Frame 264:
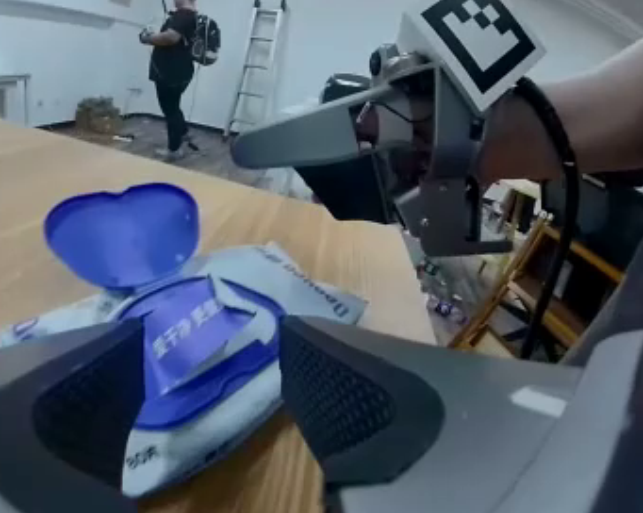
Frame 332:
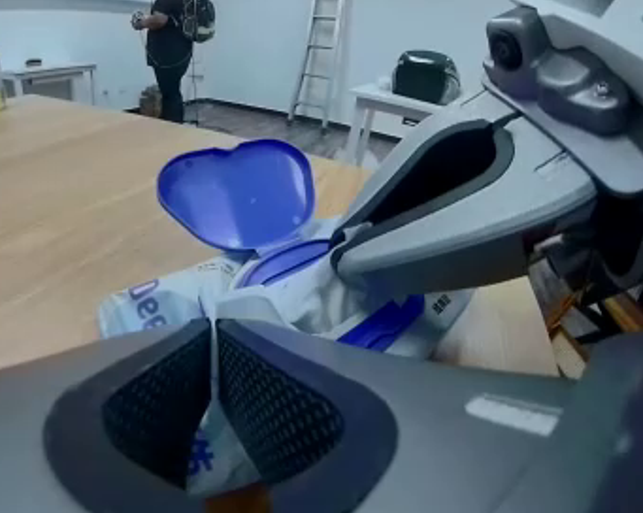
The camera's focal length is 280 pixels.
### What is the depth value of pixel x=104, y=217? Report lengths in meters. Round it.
0.2 metres

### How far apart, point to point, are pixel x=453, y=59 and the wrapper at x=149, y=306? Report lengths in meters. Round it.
3.9 metres

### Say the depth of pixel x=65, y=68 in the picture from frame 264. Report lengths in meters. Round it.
1.8 metres

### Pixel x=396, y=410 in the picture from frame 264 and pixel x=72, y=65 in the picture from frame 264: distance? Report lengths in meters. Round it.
3.9 metres

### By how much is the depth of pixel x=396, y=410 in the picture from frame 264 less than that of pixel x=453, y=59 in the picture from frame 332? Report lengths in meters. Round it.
2.8 metres

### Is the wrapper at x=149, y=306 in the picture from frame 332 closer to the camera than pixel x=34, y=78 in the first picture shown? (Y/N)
Y

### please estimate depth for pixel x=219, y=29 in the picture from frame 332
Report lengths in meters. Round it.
3.1 metres

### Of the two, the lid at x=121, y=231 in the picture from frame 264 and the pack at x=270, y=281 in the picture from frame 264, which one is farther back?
the pack

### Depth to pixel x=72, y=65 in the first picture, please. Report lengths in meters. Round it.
1.9 metres

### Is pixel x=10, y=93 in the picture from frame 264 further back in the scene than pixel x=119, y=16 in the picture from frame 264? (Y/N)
N

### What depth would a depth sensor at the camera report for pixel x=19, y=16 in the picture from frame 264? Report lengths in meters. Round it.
1.0 metres

